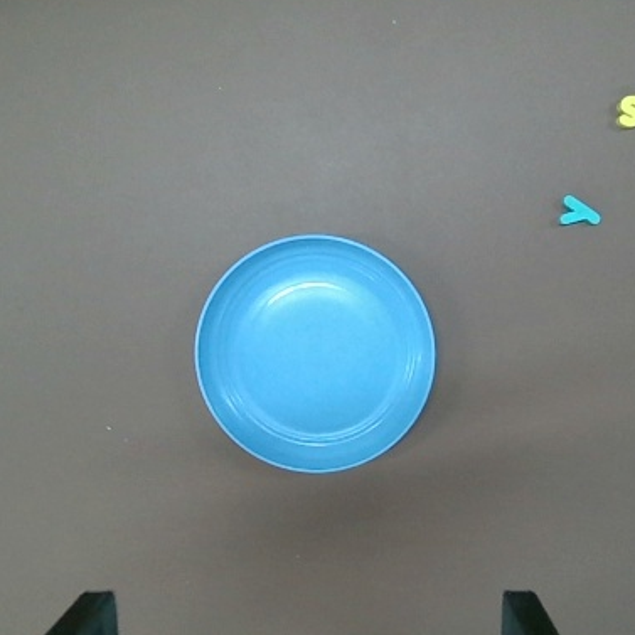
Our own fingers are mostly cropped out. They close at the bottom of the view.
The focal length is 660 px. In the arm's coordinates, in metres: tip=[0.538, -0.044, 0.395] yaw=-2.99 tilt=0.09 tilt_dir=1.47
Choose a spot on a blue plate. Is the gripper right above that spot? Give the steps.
Blue plate: pixel (315, 351)
Where the gripper would land: (350, 352)
Error right in the picture: about -0.029 m
Error up in the picture: about 0.001 m
Picture right, in the arm's axes = (cos(yaw), sin(yaw)) = (cos(-2.99), sin(-2.99)) = (-0.989, -0.151)
Picture up, in the arm's axes = (-sin(yaw), cos(yaw)) = (0.151, -0.989)
Move = error right * picture right + error up * picture up = -0.029 * (-0.989, -0.151) + 0.001 * (0.151, -0.989) = (0.029, 0.003) m
Target = tip + move = (0.538, -0.044) + (0.029, 0.003) = (0.567, -0.041) m
Length of the move = sqrt(0.029^2 + 0.003^2) = 0.029 m
Lined up (within 0.02 m)? 0.029 >= 0.02, so no
